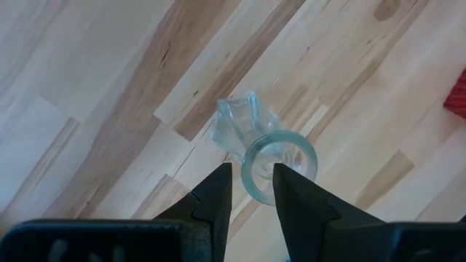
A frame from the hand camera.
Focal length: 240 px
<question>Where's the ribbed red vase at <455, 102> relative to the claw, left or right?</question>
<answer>right</answer>
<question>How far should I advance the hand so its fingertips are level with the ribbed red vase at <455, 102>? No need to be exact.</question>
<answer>0.15 m</answer>
